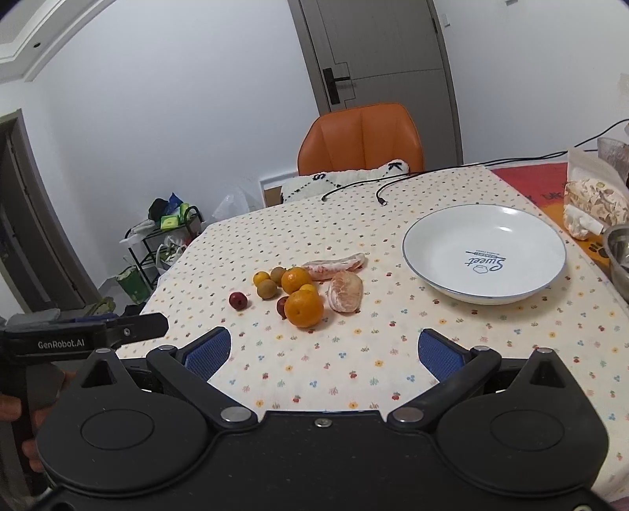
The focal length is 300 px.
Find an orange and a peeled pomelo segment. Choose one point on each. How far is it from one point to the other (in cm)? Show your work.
Orange: pixel (304, 306), depth ≈ 30.8 cm
Peeled pomelo segment: pixel (344, 293), depth ≈ 33.0 cm
Offset across the image ≈ 4.4 cm
Depth offset = 33.0 − 30.8 = 2.2 cm
Total distance = √(offset across the image² + depth offset²) = √(4.4² + 2.2²) = 4.9 cm
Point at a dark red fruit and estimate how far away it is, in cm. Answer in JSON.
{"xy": [236, 298], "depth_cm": 37.4}
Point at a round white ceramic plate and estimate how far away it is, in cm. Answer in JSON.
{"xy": [486, 254], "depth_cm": 33.8}
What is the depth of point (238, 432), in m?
0.05
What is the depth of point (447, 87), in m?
1.51
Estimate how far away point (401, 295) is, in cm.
32.9
